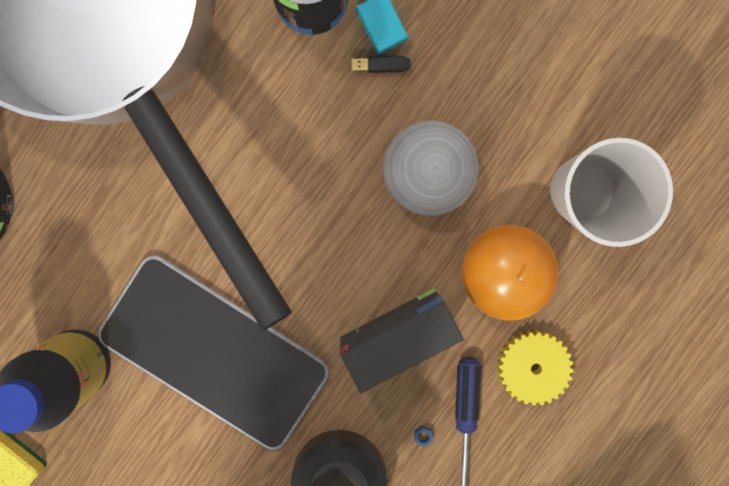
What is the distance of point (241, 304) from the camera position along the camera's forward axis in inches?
27.86

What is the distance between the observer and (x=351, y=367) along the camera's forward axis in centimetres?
63.9

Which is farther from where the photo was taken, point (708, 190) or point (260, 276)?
point (708, 190)

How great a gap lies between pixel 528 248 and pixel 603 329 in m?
0.111

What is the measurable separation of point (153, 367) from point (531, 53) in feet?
1.186

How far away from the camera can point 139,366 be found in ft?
2.301

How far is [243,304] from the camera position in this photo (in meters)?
0.708

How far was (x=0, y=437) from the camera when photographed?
0.694 meters

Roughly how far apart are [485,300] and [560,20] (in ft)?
0.707

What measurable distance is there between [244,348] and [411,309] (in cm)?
13.0

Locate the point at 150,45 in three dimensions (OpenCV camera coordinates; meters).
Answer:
(-0.155, -0.143, 0.689)

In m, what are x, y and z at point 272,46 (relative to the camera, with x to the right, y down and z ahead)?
(-0.067, -0.143, 0.695)

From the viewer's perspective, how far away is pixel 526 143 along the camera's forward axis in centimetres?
70.4

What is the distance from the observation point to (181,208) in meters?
0.702

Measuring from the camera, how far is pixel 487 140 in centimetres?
70.3

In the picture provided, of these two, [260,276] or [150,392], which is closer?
[260,276]
